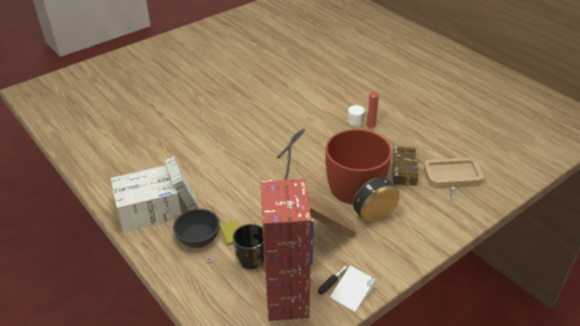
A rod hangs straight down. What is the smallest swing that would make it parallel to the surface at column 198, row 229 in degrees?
89

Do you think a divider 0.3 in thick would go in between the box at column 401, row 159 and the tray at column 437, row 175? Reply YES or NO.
YES

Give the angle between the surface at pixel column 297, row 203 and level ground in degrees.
0

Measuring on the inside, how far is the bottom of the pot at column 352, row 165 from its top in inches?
3.8

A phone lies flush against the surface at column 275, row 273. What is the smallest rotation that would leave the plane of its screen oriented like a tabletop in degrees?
90

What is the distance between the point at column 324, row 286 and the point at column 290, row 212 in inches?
8.7

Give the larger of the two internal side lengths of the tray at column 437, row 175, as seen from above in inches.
3.6

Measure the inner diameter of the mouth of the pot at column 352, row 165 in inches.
4.6

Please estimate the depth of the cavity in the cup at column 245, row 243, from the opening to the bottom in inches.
2.2

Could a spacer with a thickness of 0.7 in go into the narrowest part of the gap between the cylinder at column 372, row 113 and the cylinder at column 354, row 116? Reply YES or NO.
NO

